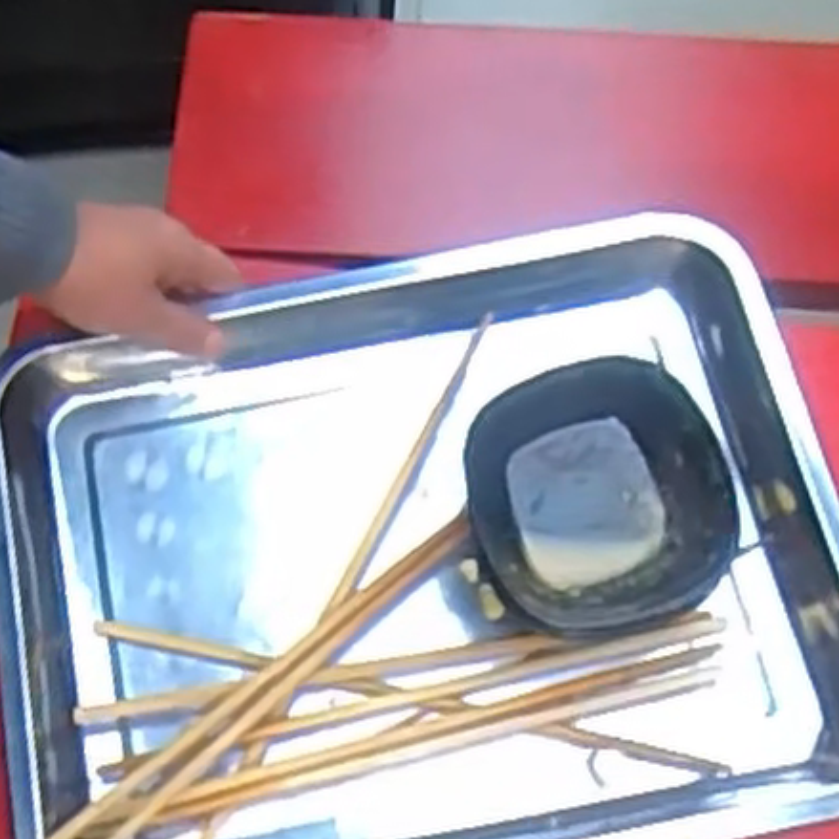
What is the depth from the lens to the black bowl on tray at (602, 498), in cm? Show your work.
Opposite edges: (606, 356), (604, 639)
Actual size parallel to the image plane: about 12.8 cm
Size in the image = sqrt((606 - 604)^2 + (639 - 356)^2) = 283 px
Focal length: about 1370 px
Distance from the camera = focal length * actual size / size in the image = 1370 * 12.8 / 283 = 62.0 cm
